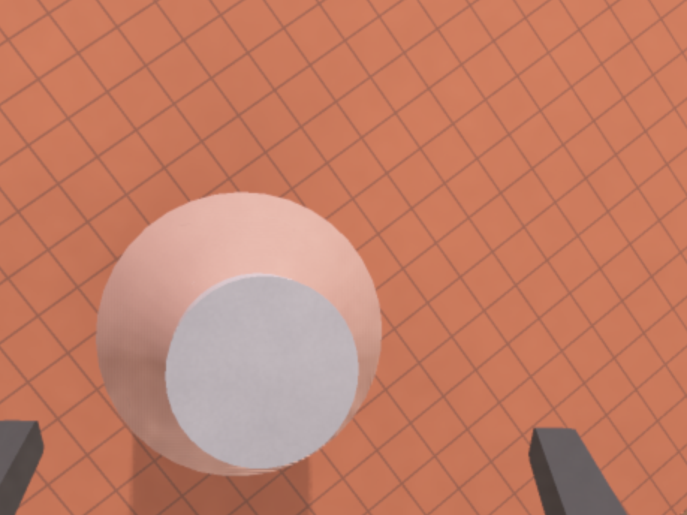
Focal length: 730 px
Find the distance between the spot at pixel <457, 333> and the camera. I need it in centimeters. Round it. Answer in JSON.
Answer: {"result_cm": 30}
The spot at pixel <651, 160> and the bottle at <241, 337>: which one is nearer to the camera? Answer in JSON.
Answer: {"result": "bottle at <241, 337>"}
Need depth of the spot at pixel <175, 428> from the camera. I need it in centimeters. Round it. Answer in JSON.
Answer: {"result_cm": 14}
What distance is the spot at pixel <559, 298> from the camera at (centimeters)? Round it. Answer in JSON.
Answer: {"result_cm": 31}
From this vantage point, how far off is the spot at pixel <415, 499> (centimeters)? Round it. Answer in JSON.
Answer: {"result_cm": 29}
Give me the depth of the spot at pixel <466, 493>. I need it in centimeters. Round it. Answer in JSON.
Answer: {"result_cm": 30}
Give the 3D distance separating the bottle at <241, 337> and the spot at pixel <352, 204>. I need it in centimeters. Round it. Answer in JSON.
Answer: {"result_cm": 18}
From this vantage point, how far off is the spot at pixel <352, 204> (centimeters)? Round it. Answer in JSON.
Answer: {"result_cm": 29}
